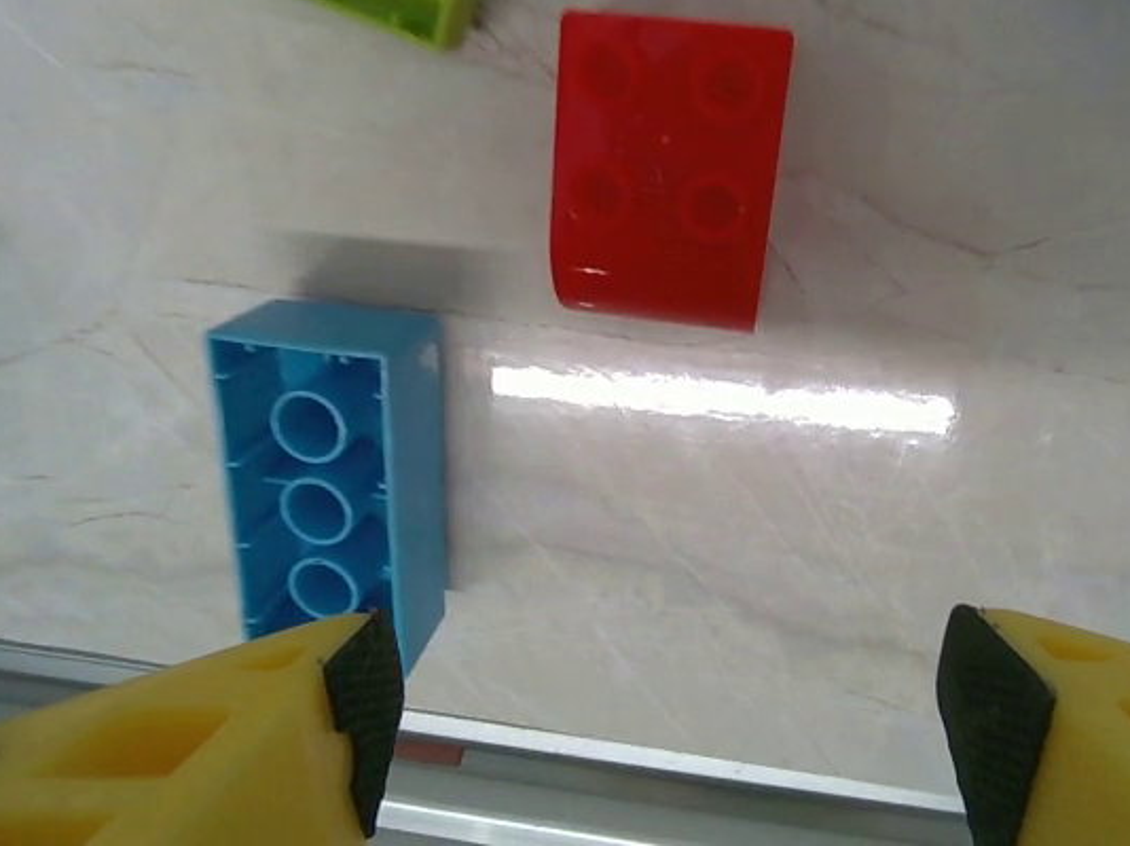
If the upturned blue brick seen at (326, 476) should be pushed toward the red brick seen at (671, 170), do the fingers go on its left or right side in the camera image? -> left
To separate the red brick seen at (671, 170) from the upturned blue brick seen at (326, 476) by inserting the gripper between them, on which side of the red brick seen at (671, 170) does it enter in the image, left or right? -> left
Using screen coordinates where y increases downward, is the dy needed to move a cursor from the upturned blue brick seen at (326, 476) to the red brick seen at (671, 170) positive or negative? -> negative
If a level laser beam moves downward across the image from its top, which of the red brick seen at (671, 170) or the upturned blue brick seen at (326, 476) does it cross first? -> the red brick
